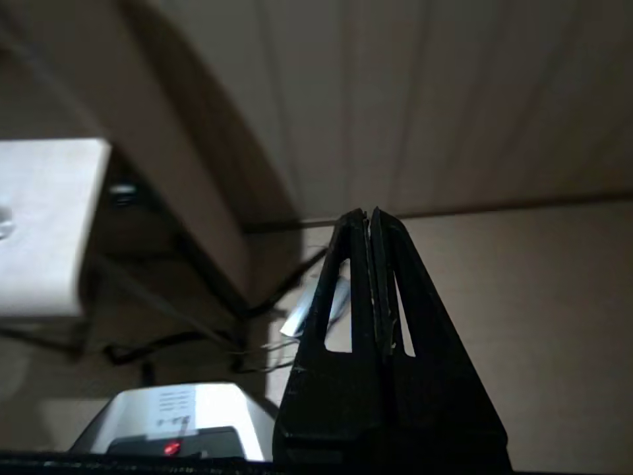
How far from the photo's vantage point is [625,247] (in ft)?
3.697

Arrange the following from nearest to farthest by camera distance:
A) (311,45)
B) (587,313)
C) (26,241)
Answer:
(26,241)
(311,45)
(587,313)

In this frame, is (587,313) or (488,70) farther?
(587,313)

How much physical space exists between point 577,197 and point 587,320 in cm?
31.9

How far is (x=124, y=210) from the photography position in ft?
1.789

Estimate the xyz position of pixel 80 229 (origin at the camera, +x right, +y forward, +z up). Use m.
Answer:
(-0.260, 0.473, 0.009)

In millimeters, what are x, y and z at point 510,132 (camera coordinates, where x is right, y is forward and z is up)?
(371, 802, 202)

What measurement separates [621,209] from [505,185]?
44.0 centimetres

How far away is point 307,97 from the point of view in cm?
74.7

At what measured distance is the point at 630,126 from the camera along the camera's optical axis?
0.793 m

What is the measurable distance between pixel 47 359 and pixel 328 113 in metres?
1.039

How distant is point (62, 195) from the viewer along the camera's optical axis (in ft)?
1.606

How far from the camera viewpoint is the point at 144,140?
55.5cm

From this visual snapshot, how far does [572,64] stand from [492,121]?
0.162m

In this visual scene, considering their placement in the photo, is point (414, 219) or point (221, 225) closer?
point (221, 225)

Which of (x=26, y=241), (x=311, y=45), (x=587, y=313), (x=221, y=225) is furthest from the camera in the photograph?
(x=587, y=313)

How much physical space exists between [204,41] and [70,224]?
1.113ft

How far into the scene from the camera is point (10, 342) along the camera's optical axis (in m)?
1.215

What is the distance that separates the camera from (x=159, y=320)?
119.6 centimetres

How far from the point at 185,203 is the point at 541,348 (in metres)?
0.933

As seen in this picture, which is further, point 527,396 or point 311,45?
point 527,396

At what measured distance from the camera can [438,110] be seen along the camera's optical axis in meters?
0.754

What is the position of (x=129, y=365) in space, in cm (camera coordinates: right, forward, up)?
(-50.7, 115.8, -34.6)
